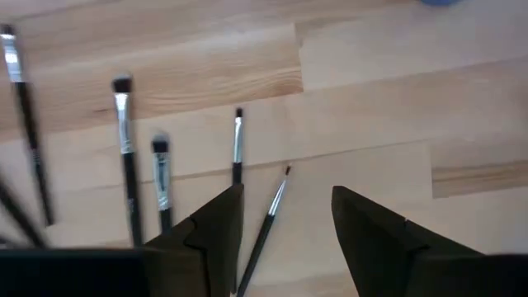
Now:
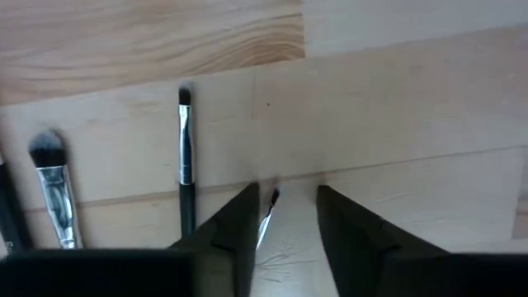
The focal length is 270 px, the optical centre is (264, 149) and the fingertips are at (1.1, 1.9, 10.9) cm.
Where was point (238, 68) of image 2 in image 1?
[267, 97]
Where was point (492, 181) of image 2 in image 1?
[413, 161]
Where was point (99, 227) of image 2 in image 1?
[182, 192]
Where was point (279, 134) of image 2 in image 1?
[291, 133]
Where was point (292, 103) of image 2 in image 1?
[298, 116]
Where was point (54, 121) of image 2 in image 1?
[165, 127]
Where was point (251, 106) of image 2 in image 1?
[275, 118]
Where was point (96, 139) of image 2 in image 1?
[187, 137]
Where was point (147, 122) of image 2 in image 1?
[216, 127]
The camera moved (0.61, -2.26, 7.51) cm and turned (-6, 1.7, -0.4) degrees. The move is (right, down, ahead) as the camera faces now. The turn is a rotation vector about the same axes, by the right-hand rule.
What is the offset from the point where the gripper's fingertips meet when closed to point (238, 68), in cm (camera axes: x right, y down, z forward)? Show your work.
Same point in image 1: (267, 97)
Lens distortion: small
With the camera's turn undone = (267, 97) rotated by (6, -1.7, 0.4) degrees = (259, 67)
Shift in x = 259 - 238 = 21 px
Pixels from centre = 259 - 264 = -5 px
Depth = (focal length · move right - pixels from centre · move ahead) / shift = (270 · 0.61 - (-5) · 7.51) / 21 = (164.7 - (-37.55)) / 21 = 202.25 / 21 = 9.6 cm
Right of the camera = (x - centre x) · depth / focal length = (238 - 264) · 9.6 / 270 = -0.9 cm
Down from the camera = (y - centre y) · depth / focal length = (68 - 149) · 9.6 / 270 = -2.9 cm
Offset = (right, down, depth) - fingertips = (-0.9, -2.9, 9.6) - (1.1, 1.9, 10.9) = (-2.0, -4.8, -1.3) cm
Would closing now pinch that exact spot? no
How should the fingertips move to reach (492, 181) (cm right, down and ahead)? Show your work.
Same point in image 1: (413, 161)
Lens distortion: small
With the camera's turn undone = (413, 161) rotated by (6, -1.7, 0.4) degrees = (403, 134)
Shift in x = 403 - 492 = -89 px
Pixels from centre = 403 - 264 = 139 px
Depth = (focal length · move right - pixels from centre · move ahead) / shift = (270 · 0.61 - 139 · 7.51) / (-89) = (164.7 - 1043.89) / (-89) = -879.19 / (-89) = 9.9 cm
Right of the camera = (x - centre x) · depth / focal length = (492 - 264) · 9.9 / 270 = 8.4 cm
Down from the camera = (y - centre y) · depth / focal length = (181 - 149) · 9.9 / 270 = 1.2 cm
Offset = (right, down, depth) - fingertips = (8.4, 1.2, 9.9) - (1.1, 1.9, 10.9) = (7.3, -0.7, -1.0) cm
Would closing now pinch that exact spot? no
